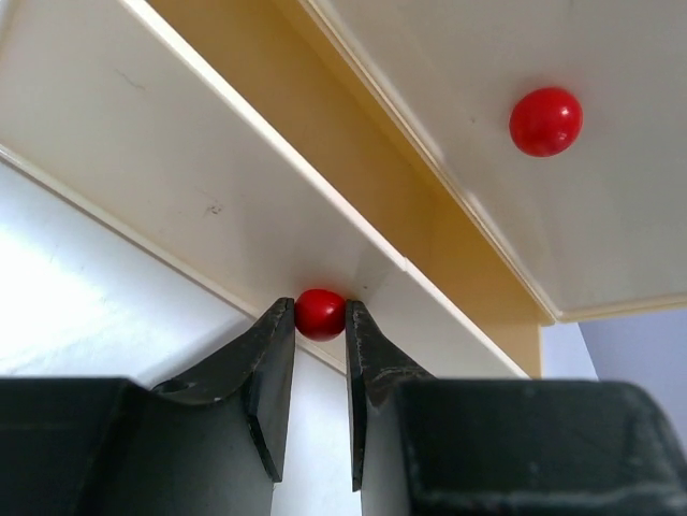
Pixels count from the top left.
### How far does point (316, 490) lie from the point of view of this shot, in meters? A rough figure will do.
about 0.17 m

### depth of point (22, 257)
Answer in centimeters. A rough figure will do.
about 12 cm

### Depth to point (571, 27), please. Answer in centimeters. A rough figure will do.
about 10 cm

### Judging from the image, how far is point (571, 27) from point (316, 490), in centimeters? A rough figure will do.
about 18 cm

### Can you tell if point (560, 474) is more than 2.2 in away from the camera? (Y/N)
N

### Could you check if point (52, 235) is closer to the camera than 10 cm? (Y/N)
N

